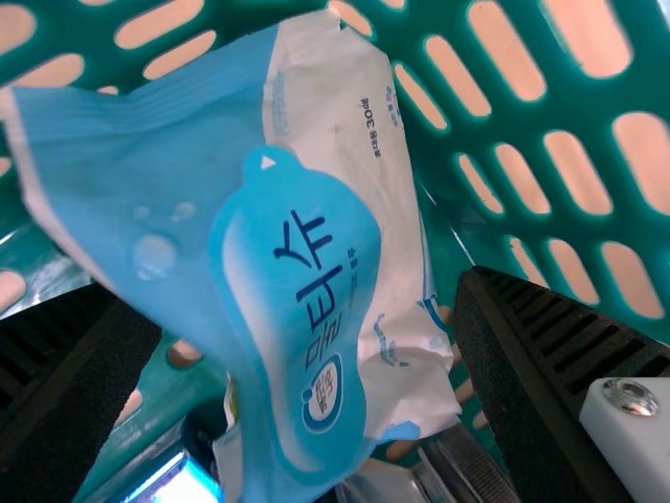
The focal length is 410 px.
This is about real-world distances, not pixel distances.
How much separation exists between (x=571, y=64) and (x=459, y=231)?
0.085 meters

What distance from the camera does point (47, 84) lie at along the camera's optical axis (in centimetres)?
8.6

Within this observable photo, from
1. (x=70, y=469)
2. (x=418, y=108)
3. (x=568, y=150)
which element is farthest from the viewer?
(x=418, y=108)

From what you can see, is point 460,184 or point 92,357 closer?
point 92,357

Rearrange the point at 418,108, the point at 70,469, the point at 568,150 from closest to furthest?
the point at 70,469, the point at 568,150, the point at 418,108

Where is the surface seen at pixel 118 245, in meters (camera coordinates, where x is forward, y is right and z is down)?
(0.074, -0.040, 0.000)

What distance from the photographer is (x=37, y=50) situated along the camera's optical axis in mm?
76

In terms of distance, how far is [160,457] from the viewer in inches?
5.33

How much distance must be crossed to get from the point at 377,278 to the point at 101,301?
6.8 cm

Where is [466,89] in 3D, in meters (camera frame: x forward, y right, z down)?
(0.107, 0.035, -0.041)

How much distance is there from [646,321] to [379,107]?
0.094 metres

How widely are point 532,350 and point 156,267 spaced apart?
75 mm

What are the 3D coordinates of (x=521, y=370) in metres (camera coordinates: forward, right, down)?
(0.077, 0.036, 0.024)

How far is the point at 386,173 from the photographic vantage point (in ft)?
0.346

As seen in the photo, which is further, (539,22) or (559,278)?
(559,278)

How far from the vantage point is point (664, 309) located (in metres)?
0.105

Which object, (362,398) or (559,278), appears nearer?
(362,398)

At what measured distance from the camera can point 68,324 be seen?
0.087m

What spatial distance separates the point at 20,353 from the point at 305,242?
0.195 ft

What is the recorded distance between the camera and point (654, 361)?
7.3 cm

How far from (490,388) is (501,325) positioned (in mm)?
15

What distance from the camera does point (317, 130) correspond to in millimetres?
93

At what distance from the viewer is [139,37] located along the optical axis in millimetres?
90
